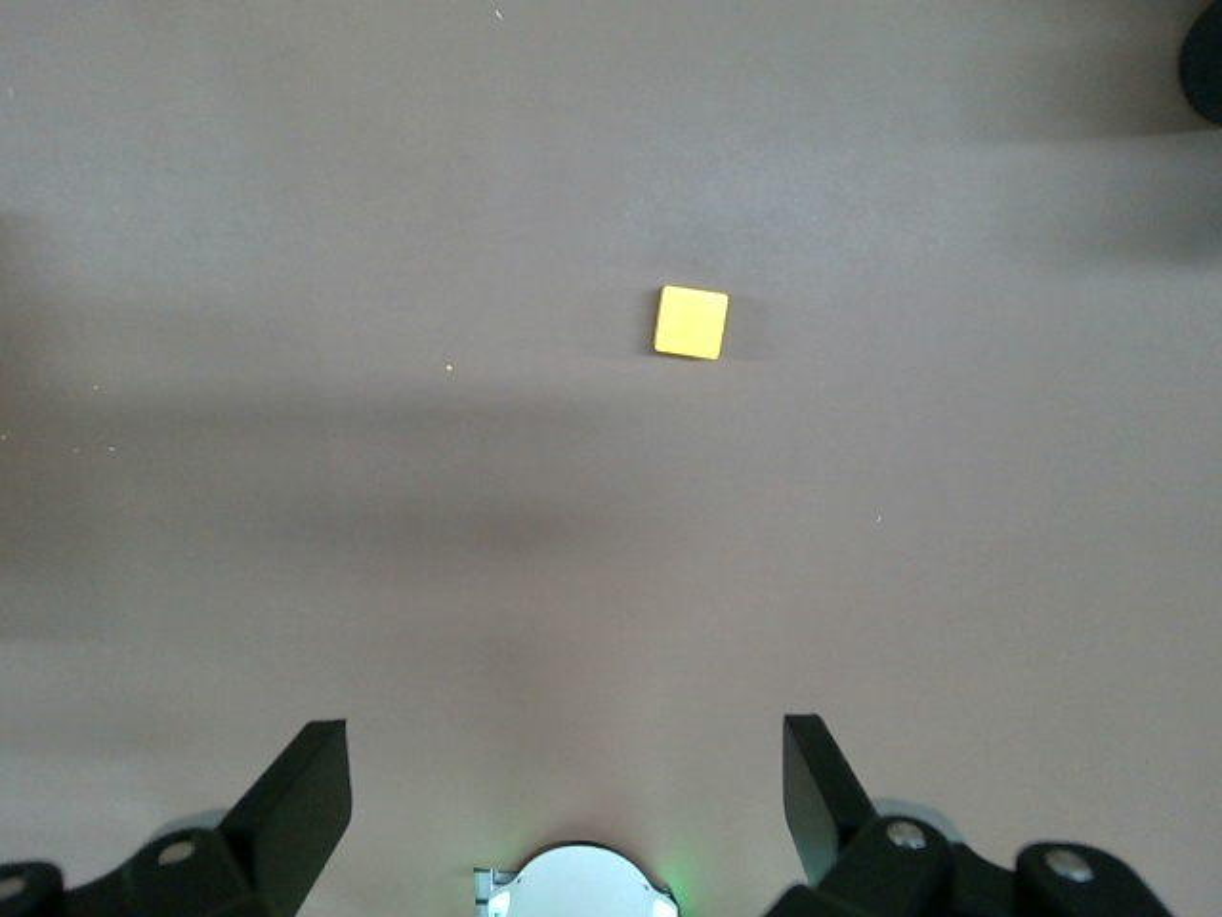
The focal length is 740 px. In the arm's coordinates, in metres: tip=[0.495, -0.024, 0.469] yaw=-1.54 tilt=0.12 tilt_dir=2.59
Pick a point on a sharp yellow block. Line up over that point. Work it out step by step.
Sharp yellow block: at (690, 314)
Where the gripper would land: (632, 414)
Gap right in the image: about 0.046 m
Gap up in the image: about 0.084 m
Image right, in the arm's axes = (cos(yaw), sin(yaw)) = (cos(-1.54), sin(-1.54)) = (0.031, -1.000)
Image up, in the arm's axes = (-sin(yaw), cos(yaw)) = (1.000, 0.031)
Move = gap right * image right + gap up * image up = 0.046 * (0.031, -1.000) + 0.084 * (1.000, 0.031) = (0.085, -0.043) m
New position = tip + move = (0.495, -0.024) + (0.085, -0.043) = (0.580, -0.067) m
Distance to move = sqrt(0.085^2 + (-0.043)^2) = 0.095 m
Lined up to begin with (within 0.02 m)? 0.095 >= 0.02, so no
